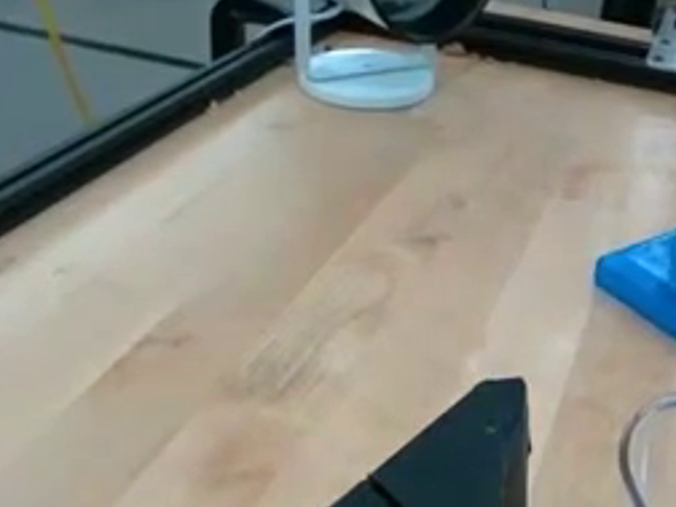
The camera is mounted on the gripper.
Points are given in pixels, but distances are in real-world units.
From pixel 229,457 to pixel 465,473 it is 30.1 centimeters.
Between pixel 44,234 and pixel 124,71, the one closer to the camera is pixel 44,234.
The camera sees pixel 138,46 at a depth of 304.8 centimeters.
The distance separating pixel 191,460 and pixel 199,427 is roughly 1.9 centimeters.
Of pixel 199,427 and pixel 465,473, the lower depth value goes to pixel 465,473.
